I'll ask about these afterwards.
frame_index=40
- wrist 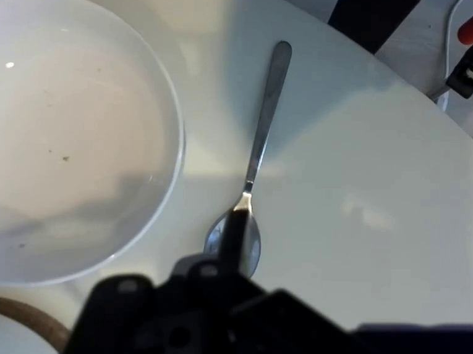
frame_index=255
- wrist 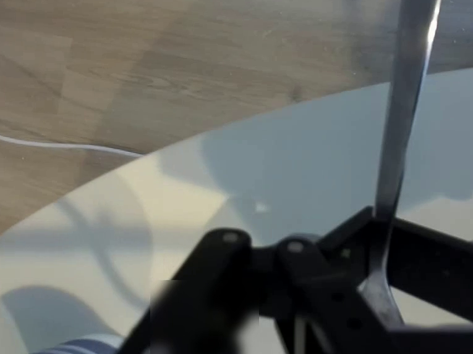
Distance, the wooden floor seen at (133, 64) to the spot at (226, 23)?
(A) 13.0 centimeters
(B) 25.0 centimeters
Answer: B
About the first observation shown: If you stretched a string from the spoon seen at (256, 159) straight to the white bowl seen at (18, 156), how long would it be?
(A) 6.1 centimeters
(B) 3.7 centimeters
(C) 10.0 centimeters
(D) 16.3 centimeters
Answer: D
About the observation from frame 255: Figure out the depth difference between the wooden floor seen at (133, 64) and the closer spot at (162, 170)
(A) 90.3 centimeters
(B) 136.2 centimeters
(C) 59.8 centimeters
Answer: A
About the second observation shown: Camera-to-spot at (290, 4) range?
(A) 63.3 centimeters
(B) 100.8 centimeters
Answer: B
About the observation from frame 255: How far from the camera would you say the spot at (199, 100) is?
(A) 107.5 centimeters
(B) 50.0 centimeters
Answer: A
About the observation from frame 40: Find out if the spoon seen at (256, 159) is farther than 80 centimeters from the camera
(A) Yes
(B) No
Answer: B
